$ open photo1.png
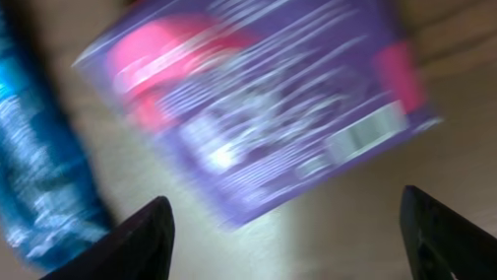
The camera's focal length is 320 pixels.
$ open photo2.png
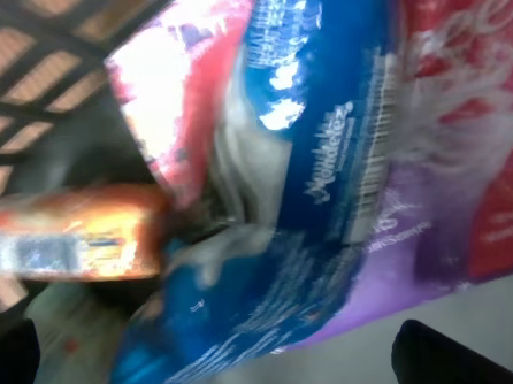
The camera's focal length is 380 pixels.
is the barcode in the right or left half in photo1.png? right
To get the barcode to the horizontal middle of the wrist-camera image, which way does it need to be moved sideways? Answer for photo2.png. left
